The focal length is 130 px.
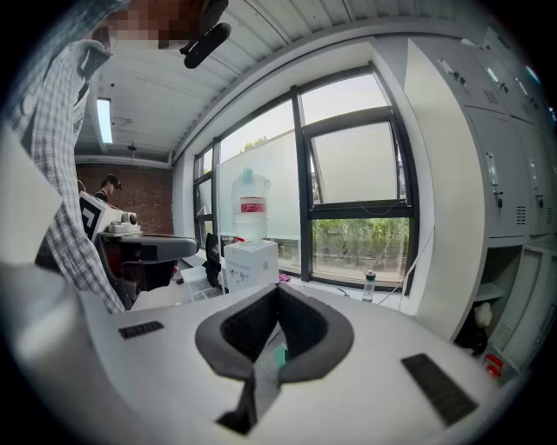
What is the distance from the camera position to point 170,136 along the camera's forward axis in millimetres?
2027

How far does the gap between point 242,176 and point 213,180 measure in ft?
5.420

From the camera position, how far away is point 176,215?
2842mm

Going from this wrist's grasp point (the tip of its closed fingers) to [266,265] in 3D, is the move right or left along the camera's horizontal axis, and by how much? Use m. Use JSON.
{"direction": "left", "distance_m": 0.078}

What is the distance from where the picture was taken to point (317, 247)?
1276 mm

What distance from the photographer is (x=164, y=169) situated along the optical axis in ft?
9.059

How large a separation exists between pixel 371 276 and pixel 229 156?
2.456 m

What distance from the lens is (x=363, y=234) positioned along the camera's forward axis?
1029mm

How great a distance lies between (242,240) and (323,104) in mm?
1560

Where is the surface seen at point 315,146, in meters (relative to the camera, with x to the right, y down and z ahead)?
(0.376, -0.775, 1.241)

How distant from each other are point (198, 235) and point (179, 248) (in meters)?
3.073

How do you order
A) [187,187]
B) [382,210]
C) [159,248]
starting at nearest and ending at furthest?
[159,248]
[382,210]
[187,187]

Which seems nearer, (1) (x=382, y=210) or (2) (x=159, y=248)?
(2) (x=159, y=248)

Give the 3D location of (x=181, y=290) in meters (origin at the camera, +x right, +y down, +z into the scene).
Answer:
(-1.420, 1.021, 1.513)

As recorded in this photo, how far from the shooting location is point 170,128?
1.803 meters

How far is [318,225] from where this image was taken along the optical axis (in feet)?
4.132

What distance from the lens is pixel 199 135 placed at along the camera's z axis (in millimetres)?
1980

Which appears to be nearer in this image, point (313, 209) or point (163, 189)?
point (313, 209)

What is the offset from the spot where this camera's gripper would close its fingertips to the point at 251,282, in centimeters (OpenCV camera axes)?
(-16.2, 32.7, 65.2)

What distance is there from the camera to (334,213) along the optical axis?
42.26 inches

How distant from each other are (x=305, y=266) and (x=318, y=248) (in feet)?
0.725

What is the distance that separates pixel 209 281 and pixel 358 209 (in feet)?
5.101

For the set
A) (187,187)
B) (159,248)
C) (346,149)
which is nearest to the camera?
(159,248)

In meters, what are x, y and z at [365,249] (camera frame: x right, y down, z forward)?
(0.754, 0.259, 1.024)

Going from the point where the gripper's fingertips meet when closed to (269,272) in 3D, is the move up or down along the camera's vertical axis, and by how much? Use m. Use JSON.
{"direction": "down", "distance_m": 0.311}

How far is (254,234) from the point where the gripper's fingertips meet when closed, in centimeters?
77.7

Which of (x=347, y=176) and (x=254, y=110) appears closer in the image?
(x=347, y=176)
